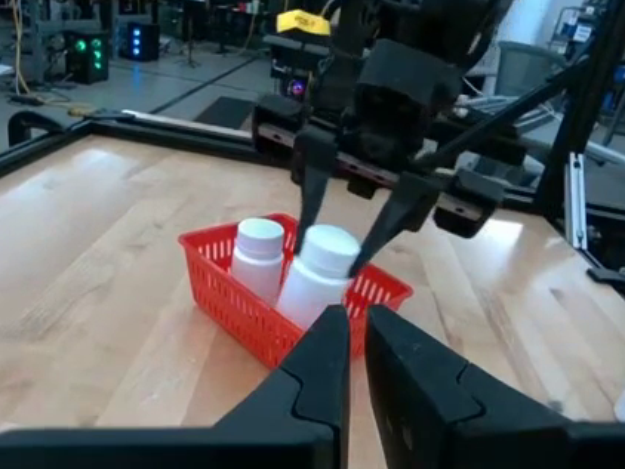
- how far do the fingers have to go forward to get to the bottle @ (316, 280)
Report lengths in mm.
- About 182 mm along the axis.
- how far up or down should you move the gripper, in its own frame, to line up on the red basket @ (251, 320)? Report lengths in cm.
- Shift 11.3 cm down.
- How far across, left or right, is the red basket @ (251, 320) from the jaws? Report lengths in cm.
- Maybe 5.1 cm left.
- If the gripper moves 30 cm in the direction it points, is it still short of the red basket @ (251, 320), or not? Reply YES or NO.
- NO
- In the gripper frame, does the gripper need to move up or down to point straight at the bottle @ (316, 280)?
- It's down in the gripper's frame.
